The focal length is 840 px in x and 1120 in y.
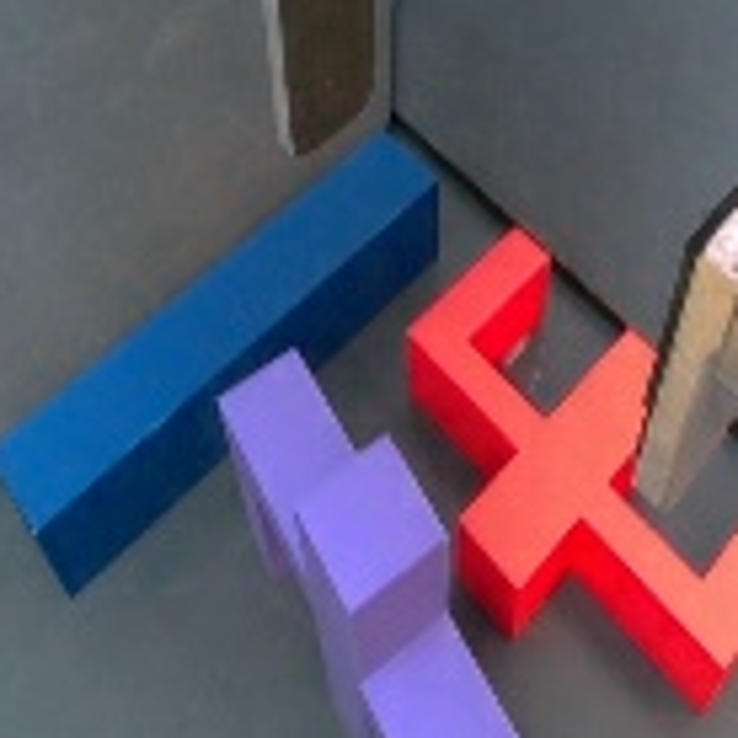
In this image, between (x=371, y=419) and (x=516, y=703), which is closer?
(x=516, y=703)

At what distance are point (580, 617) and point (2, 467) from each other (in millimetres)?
217

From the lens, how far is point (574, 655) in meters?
0.302

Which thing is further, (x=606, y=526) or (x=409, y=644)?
(x=606, y=526)

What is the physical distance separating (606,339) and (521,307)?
43 mm

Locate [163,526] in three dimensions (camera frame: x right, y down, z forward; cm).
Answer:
(-8.2, 4.8, 33.9)

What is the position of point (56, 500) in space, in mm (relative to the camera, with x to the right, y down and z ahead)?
(-111, 35, 303)

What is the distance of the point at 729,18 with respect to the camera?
0.311m

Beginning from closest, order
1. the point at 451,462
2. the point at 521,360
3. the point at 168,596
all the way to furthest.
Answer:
the point at 168,596
the point at 451,462
the point at 521,360

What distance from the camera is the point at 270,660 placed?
30.8 cm

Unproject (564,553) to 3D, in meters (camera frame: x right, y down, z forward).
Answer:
(0.073, 0.052, 0.306)

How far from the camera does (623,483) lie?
31.7 cm

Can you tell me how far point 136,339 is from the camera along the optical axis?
0.338 meters

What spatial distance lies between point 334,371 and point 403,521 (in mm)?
158

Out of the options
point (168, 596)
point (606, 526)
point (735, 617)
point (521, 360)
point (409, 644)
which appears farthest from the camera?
point (521, 360)

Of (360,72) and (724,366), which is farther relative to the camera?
(360,72)

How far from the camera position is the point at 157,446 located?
32.2 centimetres

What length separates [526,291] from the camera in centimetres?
36.1

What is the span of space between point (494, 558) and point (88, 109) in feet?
0.731

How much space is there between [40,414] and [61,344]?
45 mm

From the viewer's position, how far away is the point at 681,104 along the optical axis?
1.099ft

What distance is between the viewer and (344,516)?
8.67 inches

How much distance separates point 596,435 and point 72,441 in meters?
0.195
